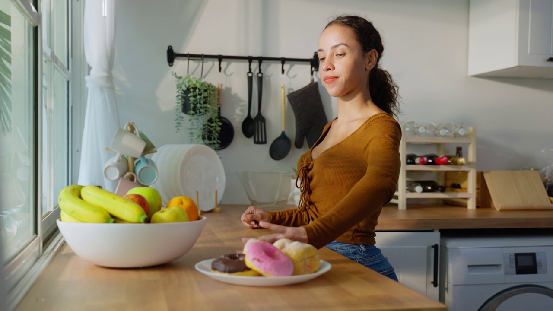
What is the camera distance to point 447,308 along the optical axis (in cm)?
65

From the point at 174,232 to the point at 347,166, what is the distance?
57cm

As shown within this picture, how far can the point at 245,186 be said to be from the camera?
82.5 inches

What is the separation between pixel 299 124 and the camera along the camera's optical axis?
2.33m

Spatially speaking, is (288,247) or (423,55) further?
(423,55)

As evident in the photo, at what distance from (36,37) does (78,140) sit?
1149 mm

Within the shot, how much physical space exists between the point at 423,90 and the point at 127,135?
161 centimetres

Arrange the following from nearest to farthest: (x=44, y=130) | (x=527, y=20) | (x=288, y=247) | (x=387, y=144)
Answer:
(x=288, y=247), (x=387, y=144), (x=44, y=130), (x=527, y=20)

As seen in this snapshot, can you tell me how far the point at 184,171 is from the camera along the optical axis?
190 centimetres

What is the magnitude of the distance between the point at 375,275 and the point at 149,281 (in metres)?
0.37

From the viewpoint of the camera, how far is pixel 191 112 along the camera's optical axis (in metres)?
2.16

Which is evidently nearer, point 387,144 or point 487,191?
point 387,144

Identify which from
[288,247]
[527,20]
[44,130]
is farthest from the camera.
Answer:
[527,20]

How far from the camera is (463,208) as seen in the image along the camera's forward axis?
2.28m

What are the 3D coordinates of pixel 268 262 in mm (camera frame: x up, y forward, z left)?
(-154, 705, 12)

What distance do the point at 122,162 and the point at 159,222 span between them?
0.76 metres

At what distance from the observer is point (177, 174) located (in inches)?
73.7

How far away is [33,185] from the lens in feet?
3.22

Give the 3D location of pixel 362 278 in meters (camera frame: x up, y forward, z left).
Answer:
(-0.20, 0.79, -0.14)

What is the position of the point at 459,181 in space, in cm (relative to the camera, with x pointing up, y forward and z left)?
(-13, 236, -88)

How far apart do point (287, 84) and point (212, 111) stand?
0.42m

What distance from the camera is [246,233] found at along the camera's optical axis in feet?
4.35
